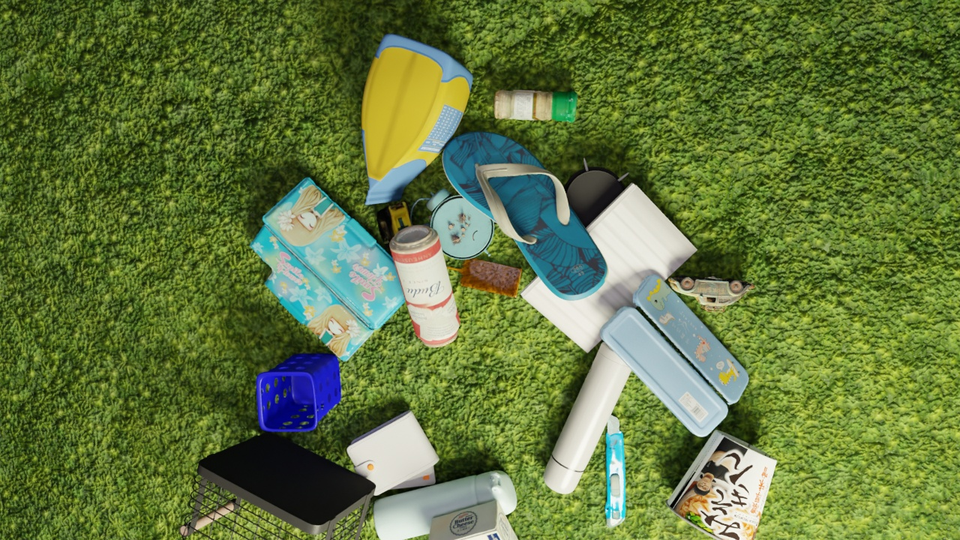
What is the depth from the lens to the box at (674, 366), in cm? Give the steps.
Edge pixels: (622, 307), (726, 415)
Actual span across the view ≈ 20.3 cm
Span in pixels = √((726 − 622)² + (415 − 307)²) = 150 px
Focal length ≈ 690 px
Depth = focal length × actual span ÷ span in pixels = 690 × 20.3 ÷ 150 = 93.4 cm
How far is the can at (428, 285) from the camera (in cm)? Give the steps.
Edge pixels: (409, 226), (443, 346)
Actual span across the view ≈ 17.2 cm
Span in pixels = √((443 − 409)² + (346 − 226)²) = 125 px
Depth = focal length × actual span ÷ span in pixels = 690 × 17.2 ÷ 125 = 94.9 cm
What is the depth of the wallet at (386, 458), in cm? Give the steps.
Edge pixels: (357, 473), (427, 436)
Actual span across the view ≈ 11.8 cm
Span in pixels = √((427 − 357)² + (473 − 436)²) = 79 px
Depth = focal length × actual span ÷ span in pixels = 690 × 11.8 ÷ 79 = 103.1 cm
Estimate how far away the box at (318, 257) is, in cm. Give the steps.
Edge pixels: (268, 211), (382, 325)
Actual span across the view ≈ 23.4 cm
Span in pixels = √((382 − 268)² + (325 − 211)²) = 161 px
Depth = focal length × actual span ÷ span in pixels = 690 × 23.4 ÷ 161 = 100.3 cm
